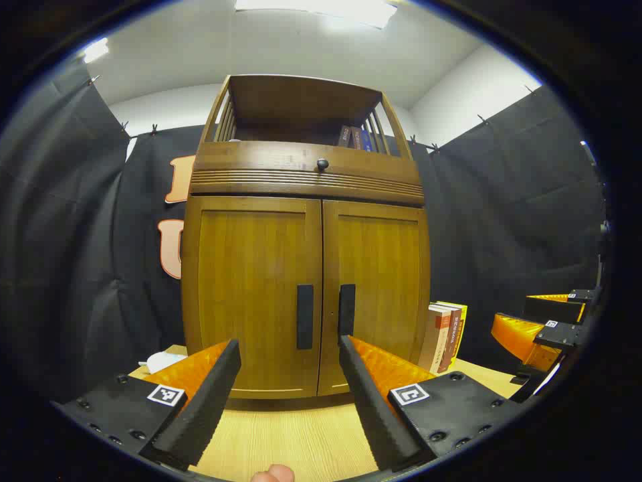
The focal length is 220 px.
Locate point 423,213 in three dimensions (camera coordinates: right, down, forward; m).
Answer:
(0.275, -0.081, 0.519)

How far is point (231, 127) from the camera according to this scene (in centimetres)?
71.1

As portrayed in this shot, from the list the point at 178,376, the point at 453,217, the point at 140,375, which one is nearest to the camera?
the point at 178,376

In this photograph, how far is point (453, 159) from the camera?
1126mm

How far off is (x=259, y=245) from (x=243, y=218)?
69mm

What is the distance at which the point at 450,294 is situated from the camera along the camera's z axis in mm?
1112

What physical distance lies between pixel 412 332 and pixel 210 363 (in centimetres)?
51.7

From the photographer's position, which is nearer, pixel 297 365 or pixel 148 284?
pixel 297 365

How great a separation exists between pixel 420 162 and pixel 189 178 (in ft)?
4.444

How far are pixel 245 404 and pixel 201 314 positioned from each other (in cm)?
39.1

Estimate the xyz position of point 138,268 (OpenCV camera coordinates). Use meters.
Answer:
(-0.926, 0.158, 0.792)

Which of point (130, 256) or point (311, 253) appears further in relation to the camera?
point (130, 256)

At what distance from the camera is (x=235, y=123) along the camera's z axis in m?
0.778

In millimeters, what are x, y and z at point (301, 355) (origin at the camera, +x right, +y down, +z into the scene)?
(-34, 282, 405)

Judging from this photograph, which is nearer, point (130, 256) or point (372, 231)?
point (372, 231)

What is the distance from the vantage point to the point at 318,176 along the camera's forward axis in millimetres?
460

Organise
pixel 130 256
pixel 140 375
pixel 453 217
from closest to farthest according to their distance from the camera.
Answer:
pixel 140 375, pixel 130 256, pixel 453 217

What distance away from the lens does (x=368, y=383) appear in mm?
84

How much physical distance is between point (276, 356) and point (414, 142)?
151.8cm

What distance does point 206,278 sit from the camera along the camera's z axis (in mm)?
366

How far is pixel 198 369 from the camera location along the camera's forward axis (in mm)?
85

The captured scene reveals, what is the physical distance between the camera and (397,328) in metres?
0.463

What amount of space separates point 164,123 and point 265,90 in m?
0.866
